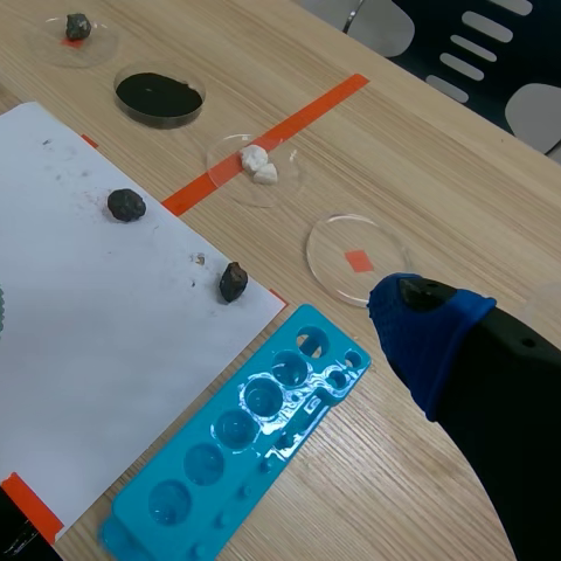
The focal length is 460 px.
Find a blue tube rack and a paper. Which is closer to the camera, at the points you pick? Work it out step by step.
Blue tube rack: pixel (247, 449), depth ≈ 21.7 cm
Paper: pixel (49, 258), depth ≈ 33.5 cm
Comparison: 21.7 < 33.5
Closer: blue tube rack
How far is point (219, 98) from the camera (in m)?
0.470
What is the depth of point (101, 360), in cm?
30.2
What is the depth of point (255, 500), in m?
0.214
